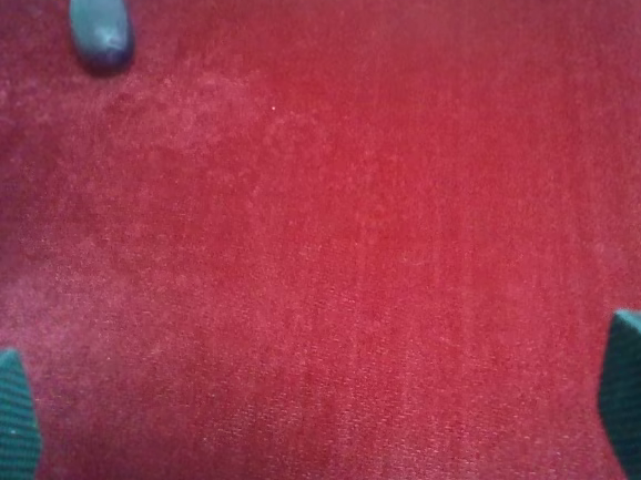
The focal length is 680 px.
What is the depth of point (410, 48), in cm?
51.0
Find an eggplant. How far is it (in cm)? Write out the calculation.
Position in the image: (101, 14)
Edges: (69, 14), (127, 4)
Apparent size = √((127 − 69)² + (14 − 4)²) = 59 px
Physical size ≈ 4.2 cm
Distance from the camera = focal length × physical size / apparent size = 680 × 4.2 / 59 = 48.4 cm
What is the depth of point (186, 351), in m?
0.390
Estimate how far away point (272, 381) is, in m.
0.377
